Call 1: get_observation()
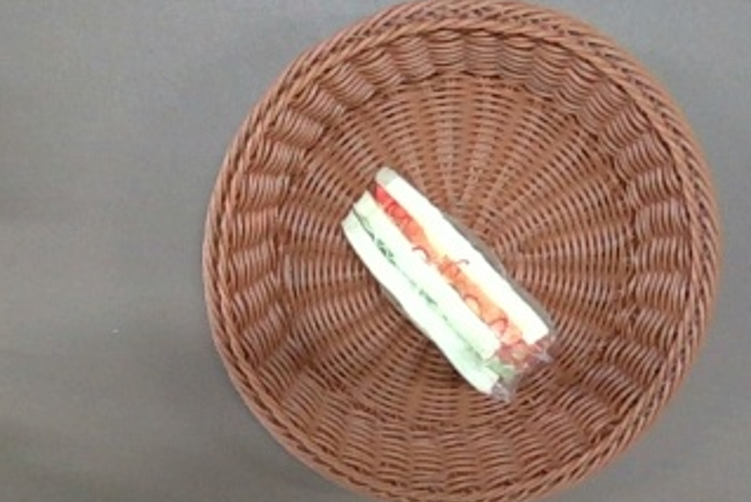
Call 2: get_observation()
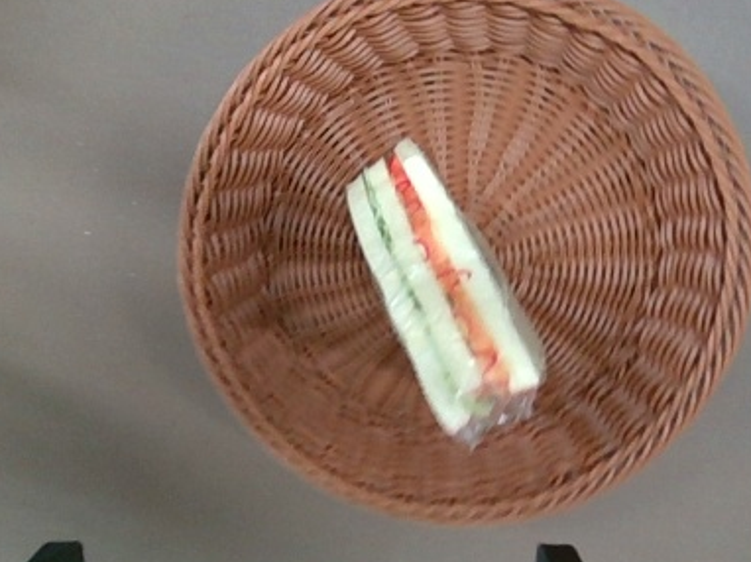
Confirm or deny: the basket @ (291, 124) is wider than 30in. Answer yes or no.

no

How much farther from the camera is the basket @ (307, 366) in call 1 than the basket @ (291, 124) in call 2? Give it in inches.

6.7in

